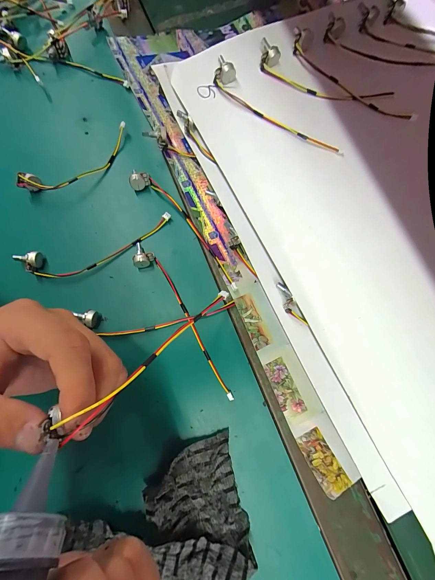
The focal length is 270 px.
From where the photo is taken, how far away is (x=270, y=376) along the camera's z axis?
247 millimetres

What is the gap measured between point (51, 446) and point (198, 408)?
149 mm

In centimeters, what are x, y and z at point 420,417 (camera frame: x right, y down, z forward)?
(17.9, 11.2, 23.4)

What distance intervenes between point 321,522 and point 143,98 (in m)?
0.464

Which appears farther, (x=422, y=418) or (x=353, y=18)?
(x=353, y=18)

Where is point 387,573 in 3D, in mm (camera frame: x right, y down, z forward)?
(139, 233, 218)

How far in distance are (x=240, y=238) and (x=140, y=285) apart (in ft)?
0.369

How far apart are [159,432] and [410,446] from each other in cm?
21.7

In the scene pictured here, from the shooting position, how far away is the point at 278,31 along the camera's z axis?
30.3 centimetres

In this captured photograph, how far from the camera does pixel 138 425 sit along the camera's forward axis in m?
0.248

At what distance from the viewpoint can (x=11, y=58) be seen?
328 mm

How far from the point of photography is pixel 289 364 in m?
0.253

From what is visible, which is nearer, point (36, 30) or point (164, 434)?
point (164, 434)

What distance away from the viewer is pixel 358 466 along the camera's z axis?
0.225m

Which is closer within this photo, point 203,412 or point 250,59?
point 203,412

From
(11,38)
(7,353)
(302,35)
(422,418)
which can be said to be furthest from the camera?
(11,38)

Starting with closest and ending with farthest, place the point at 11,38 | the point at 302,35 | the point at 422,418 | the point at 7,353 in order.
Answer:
the point at 7,353, the point at 422,418, the point at 302,35, the point at 11,38

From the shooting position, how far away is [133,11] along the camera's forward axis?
36.3cm

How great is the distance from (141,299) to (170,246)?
0.066 metres

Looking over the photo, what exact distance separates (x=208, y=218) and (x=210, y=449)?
0.725 ft

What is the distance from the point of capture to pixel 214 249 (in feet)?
0.891

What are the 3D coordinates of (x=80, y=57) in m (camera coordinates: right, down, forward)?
(-0.185, -0.314, 0.359)

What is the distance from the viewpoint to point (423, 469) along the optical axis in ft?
0.711
